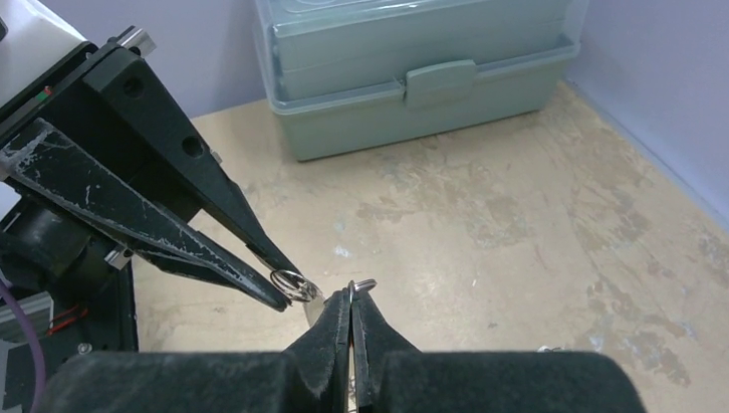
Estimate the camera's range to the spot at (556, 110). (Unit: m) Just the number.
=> 0.689
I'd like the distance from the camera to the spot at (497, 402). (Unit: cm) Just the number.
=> 3.2
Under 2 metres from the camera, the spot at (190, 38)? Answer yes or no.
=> yes
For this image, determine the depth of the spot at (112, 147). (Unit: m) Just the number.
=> 0.178
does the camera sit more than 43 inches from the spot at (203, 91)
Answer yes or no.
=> no
